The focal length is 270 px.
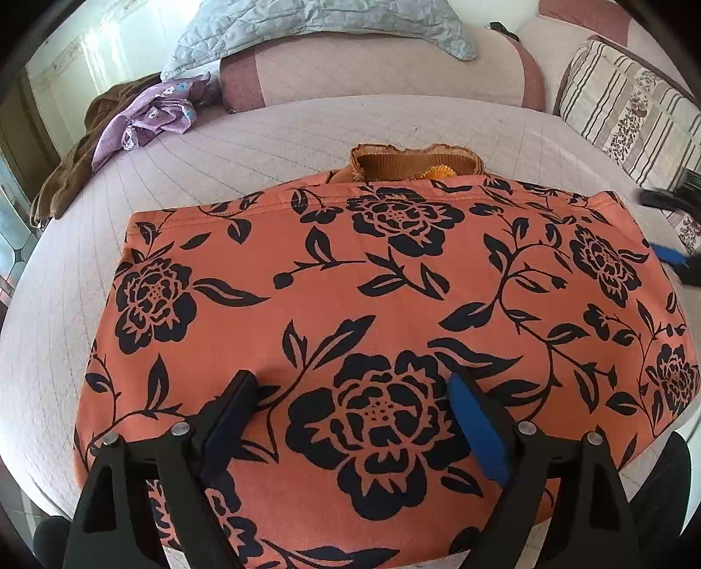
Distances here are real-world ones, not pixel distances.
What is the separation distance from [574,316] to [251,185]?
10.84 inches

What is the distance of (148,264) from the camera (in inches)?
5.85

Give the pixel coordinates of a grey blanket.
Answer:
(306, 22)

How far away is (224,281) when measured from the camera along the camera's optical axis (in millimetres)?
137

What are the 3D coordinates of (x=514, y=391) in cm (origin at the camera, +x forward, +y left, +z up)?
(9.6, -7.0, -3.9)

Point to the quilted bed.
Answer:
(306, 131)

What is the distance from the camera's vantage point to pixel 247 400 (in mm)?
93

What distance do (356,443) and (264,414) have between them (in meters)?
0.038

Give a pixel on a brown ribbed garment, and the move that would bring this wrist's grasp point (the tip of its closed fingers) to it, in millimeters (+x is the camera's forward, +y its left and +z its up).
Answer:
[412, 164], offset (69, -52, 147)

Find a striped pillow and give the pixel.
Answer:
[626,109]

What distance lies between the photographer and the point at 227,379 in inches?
4.17

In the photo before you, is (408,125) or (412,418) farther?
(408,125)

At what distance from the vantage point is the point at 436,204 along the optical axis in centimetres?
16.6

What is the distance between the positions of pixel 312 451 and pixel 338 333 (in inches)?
1.98

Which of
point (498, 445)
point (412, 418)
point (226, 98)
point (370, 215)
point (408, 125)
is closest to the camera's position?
point (498, 445)

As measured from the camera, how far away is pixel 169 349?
114mm

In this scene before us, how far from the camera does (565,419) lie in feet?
0.276

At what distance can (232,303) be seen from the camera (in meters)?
0.127

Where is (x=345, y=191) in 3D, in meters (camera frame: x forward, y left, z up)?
(0.181, 0.003, 0.077)

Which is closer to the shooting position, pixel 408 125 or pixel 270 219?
pixel 270 219

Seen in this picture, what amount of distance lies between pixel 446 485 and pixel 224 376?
0.101m
